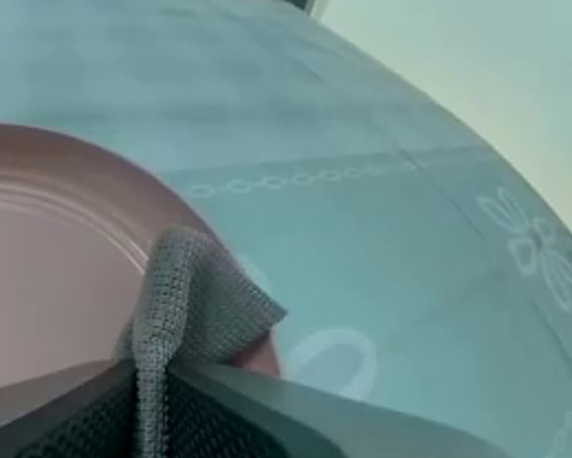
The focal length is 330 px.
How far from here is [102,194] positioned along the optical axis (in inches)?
5.70

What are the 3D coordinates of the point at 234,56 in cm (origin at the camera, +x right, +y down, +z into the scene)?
(-5.1, -20.6, 36.9)

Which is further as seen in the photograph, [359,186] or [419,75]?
[419,75]

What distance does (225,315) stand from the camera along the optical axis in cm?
12.5

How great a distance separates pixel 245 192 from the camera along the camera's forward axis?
0.217 meters

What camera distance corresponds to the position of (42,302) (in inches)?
4.60

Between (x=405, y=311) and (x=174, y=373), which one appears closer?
(x=174, y=373)

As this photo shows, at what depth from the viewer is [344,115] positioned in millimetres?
360

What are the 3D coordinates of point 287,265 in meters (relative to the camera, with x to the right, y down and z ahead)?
(0.001, 0.020, 0.193)

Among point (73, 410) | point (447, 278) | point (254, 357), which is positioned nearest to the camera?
point (73, 410)

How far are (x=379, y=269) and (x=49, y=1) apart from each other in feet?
1.734

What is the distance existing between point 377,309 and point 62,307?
6.59 inches

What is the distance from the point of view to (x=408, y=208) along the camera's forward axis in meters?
0.286

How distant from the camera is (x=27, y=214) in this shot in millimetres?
130

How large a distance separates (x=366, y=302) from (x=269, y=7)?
66.4 centimetres

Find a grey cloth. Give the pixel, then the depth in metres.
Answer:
(172, 311), 0.110 metres

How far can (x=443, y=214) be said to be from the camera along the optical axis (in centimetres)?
30.5

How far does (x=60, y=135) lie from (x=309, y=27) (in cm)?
59.9
